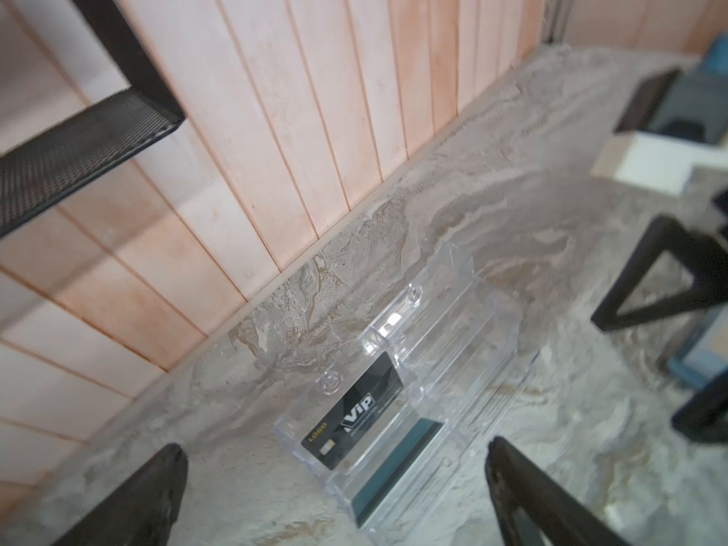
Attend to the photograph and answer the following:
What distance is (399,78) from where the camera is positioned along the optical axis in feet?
1.515

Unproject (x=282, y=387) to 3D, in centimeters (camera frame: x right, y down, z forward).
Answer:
(-9.2, 12.0, 33.0)

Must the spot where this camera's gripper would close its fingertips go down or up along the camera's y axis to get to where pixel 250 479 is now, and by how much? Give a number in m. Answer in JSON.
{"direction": "down", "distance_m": 0.134}

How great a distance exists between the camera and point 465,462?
266 millimetres

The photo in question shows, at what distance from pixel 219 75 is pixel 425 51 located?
0.319m

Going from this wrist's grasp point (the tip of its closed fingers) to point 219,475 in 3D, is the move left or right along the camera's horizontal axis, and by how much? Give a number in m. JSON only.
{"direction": "left", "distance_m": 0.135}

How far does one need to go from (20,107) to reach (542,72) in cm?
71.8

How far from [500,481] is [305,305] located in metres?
0.321

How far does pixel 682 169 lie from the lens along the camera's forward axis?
15.3cm

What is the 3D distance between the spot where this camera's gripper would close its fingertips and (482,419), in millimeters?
234

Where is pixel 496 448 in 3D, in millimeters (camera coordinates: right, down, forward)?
(37, 47, 90)

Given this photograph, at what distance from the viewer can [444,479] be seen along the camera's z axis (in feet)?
0.856

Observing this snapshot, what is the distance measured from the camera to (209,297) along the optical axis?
0.390m

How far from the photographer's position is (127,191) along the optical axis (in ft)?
0.915

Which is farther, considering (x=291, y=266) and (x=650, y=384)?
(x=291, y=266)

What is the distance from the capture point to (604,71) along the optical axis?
0.551 m

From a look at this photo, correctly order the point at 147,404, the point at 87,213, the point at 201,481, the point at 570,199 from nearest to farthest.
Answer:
the point at 87,213
the point at 201,481
the point at 147,404
the point at 570,199

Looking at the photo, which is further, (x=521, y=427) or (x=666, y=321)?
(x=666, y=321)

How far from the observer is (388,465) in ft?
0.687

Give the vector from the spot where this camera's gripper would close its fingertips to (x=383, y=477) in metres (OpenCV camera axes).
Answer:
(0.023, 0.076, 0.113)

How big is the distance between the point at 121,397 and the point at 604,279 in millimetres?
574

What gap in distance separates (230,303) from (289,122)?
0.238m

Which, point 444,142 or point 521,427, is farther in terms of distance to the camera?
point 444,142

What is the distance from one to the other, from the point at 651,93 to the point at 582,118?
16.48 inches

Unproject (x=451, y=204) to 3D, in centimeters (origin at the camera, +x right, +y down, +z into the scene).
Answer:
(11.9, -8.8, 44.3)

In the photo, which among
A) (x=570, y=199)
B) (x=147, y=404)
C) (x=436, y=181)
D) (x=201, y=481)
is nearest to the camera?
(x=201, y=481)

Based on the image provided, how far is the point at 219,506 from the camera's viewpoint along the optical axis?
0.273 metres
